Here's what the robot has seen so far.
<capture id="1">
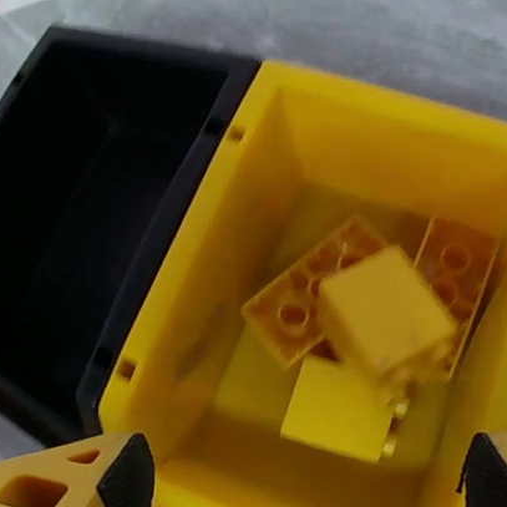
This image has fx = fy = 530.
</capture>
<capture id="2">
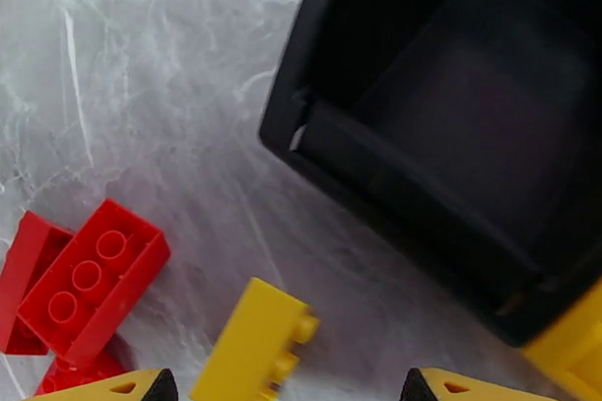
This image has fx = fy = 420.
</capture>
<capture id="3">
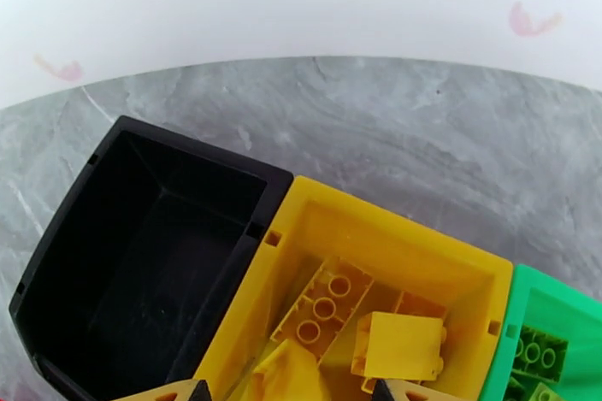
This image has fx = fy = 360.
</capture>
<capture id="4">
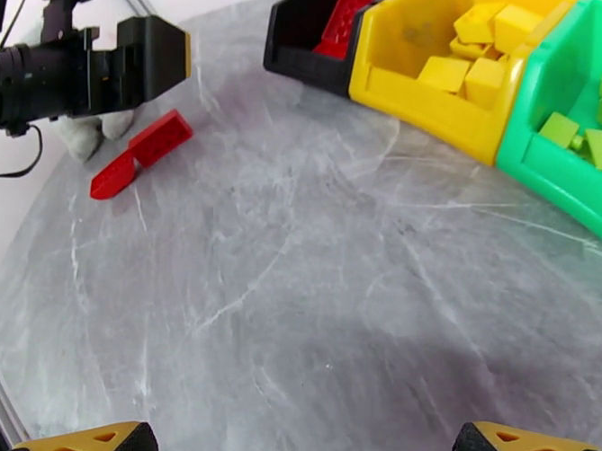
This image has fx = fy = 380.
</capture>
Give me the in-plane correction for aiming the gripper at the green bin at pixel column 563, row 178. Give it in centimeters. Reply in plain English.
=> Roughly 12.9 cm to the right and 5.1 cm up.
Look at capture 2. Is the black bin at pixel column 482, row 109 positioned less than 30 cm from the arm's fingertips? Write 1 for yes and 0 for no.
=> 1
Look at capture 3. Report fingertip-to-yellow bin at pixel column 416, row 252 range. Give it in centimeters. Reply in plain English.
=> I estimate 10.4 cm.
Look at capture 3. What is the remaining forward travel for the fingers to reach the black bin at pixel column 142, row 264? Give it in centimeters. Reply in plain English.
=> 14.2 cm forward.
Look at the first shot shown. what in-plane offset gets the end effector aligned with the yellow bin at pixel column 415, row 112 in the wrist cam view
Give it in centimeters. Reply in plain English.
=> Move the gripper 3.7 cm to the right and 2.9 cm up.
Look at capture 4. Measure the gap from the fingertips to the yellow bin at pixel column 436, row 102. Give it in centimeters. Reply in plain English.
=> Distance is 20.0 cm.
